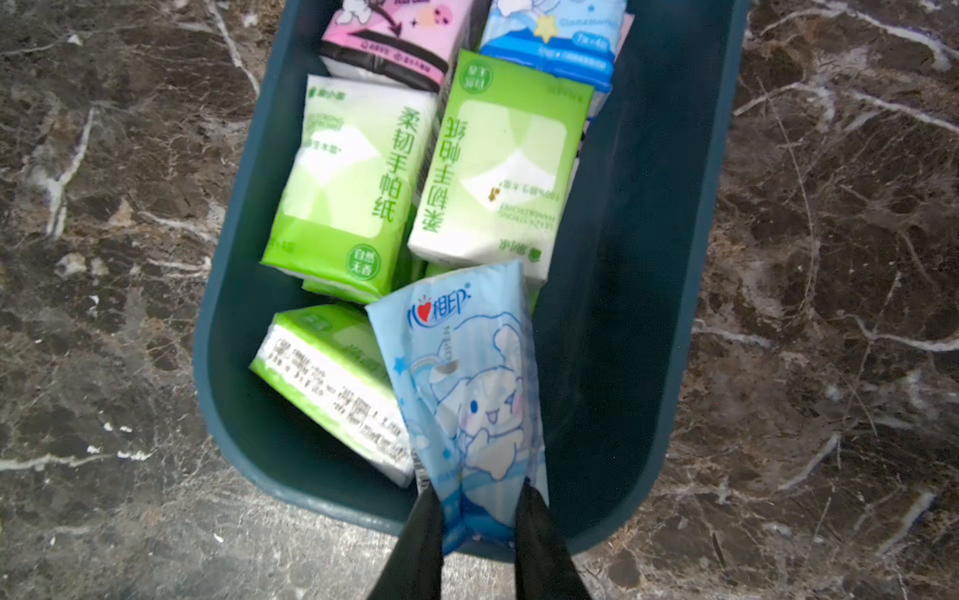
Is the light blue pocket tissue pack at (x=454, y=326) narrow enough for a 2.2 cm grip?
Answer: No.
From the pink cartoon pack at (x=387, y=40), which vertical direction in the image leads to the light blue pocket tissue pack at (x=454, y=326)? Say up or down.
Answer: Down.
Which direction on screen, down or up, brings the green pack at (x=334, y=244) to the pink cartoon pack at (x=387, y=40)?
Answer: Up.
